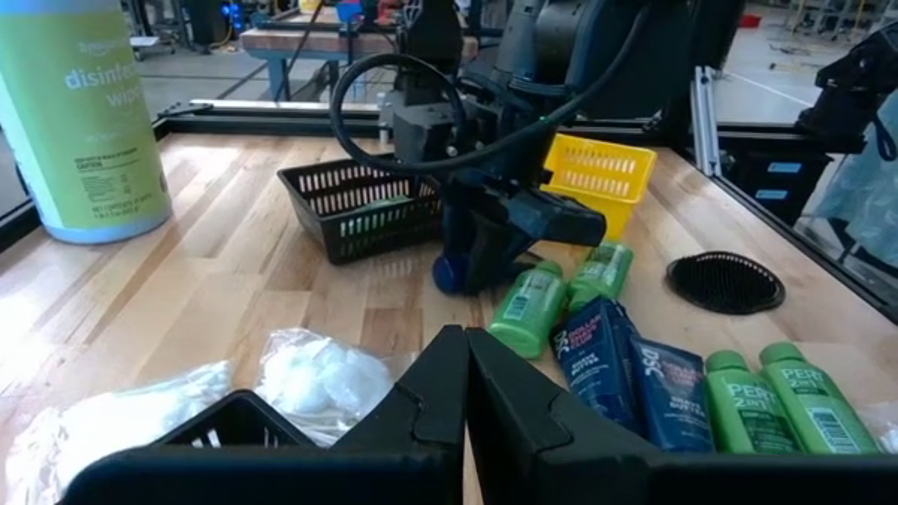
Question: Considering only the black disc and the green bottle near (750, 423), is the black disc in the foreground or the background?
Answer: the background

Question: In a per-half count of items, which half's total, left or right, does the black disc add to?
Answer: right

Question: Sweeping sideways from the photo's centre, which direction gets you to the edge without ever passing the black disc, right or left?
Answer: left

